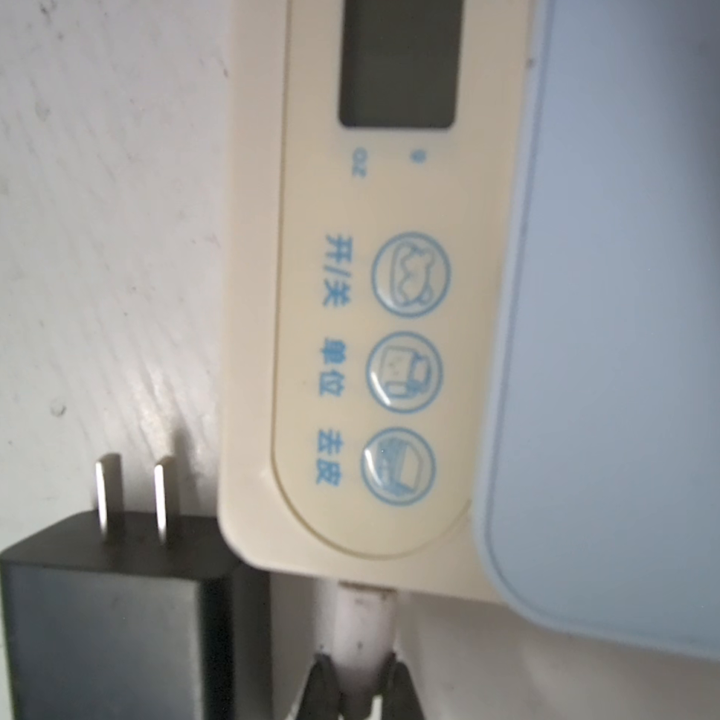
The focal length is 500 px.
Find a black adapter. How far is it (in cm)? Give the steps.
Location: (133, 680)
Endpoints: (6, 652), (271, 648)
Size in the image = sqrt((271 - 6)^2 + (652 - 648)^2) = 265 px
Physical size ≈ 5.1 cm
Distance = focal length * physical size / size in the image = 500 * 5.1 / 265 = 9.6 cm
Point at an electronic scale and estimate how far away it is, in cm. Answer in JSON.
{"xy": [645, 311], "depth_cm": 6.5}
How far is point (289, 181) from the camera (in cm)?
7.5
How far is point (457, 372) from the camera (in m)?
0.07
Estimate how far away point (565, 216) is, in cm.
6.4
